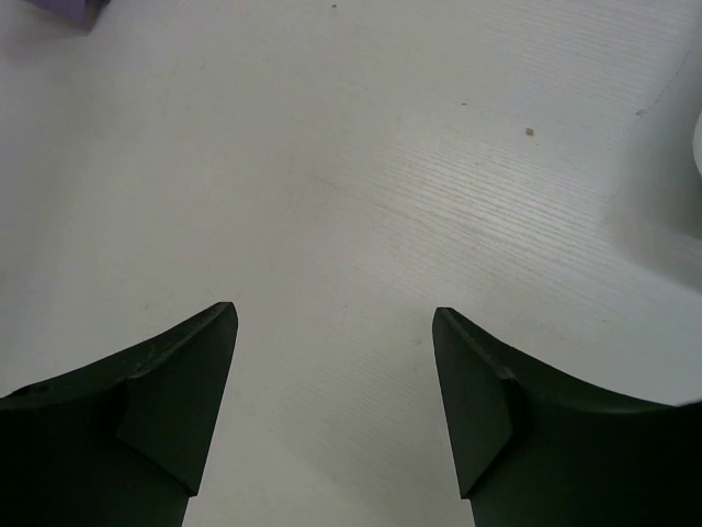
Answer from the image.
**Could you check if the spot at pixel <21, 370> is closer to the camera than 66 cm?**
yes

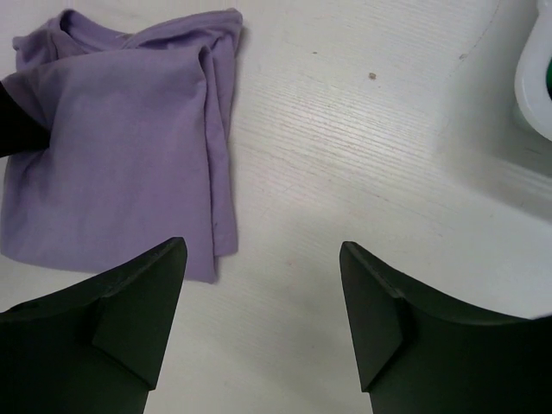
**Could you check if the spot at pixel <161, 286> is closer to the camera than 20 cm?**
yes

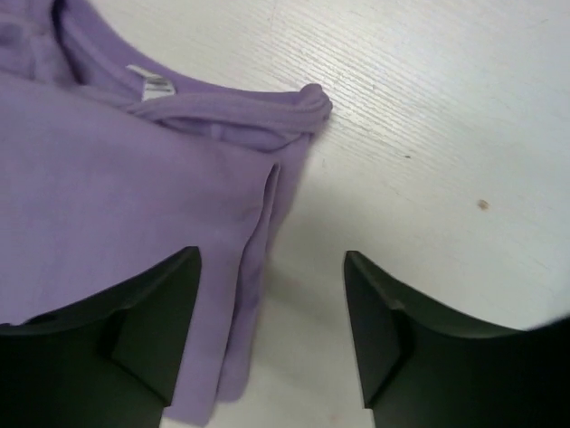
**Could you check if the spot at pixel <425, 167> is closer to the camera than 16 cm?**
no

